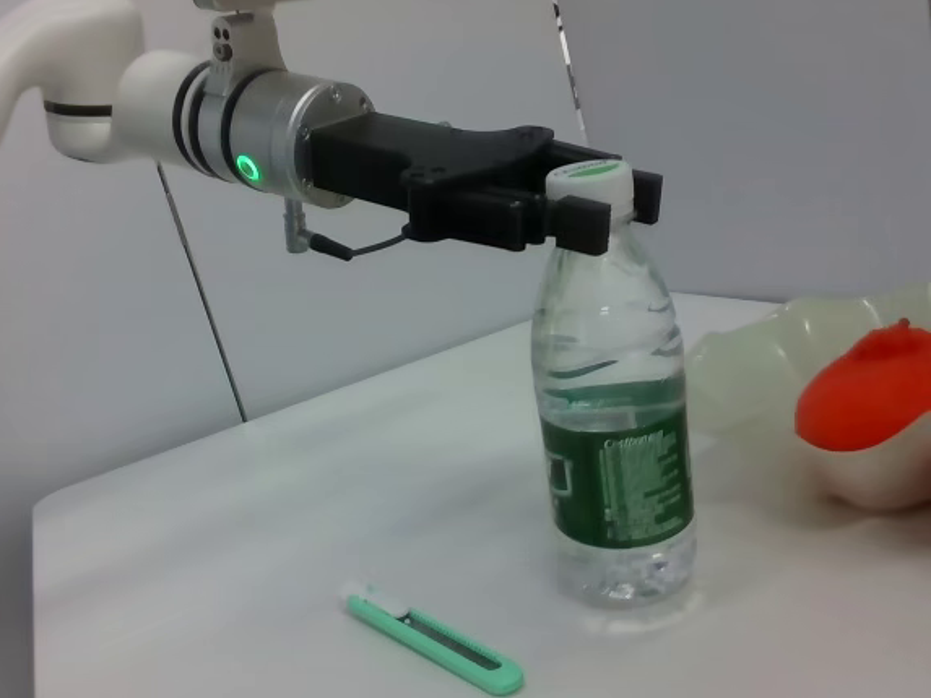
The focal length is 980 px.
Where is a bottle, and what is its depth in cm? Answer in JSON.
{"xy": [608, 340], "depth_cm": 37.8}
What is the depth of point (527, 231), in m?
0.371
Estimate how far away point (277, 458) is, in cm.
75.6
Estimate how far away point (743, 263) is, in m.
0.829
